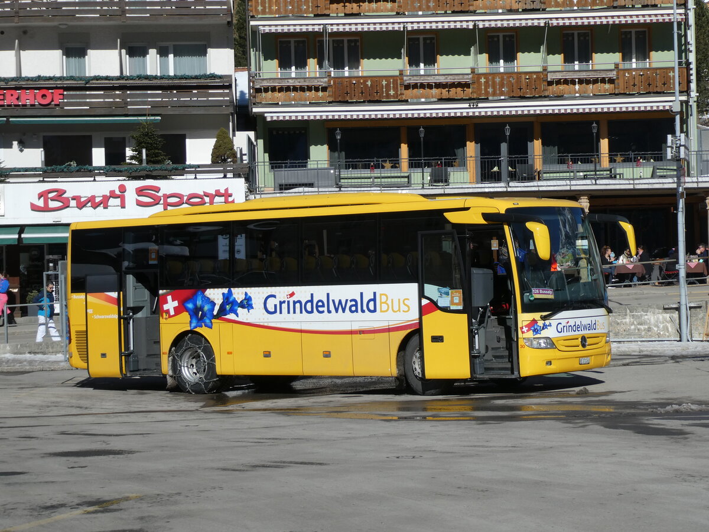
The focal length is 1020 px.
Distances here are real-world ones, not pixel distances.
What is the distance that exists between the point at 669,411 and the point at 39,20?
3024cm

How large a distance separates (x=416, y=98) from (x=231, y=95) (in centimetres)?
703

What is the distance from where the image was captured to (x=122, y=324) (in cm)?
1930

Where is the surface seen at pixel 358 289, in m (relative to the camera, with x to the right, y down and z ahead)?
(0.06, 0.39, 16.89)

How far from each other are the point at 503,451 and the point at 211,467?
285 cm

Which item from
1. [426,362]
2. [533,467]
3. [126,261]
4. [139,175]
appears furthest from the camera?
[139,175]

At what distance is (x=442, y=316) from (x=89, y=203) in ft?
73.4

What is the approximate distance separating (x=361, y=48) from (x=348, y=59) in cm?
70

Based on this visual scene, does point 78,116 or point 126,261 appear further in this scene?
point 78,116

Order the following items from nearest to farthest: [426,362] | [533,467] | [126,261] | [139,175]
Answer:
1. [533,467]
2. [426,362]
3. [126,261]
4. [139,175]

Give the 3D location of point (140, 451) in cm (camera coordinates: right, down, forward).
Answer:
(-224, 194, 1070)

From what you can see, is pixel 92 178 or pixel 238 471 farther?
pixel 92 178

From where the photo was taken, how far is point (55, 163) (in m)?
37.8

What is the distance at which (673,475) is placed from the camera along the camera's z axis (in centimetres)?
847

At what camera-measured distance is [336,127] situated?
4016cm

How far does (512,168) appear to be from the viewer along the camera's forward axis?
3878cm

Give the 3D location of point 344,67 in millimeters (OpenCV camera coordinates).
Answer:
(-406, -7802, 40156)

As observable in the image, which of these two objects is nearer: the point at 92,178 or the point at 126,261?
the point at 126,261

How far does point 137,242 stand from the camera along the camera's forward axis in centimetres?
1928

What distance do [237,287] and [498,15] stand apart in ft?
78.4

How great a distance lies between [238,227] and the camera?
18.1 meters

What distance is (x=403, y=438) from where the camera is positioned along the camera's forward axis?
37.0 feet

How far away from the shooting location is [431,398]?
15.9 meters
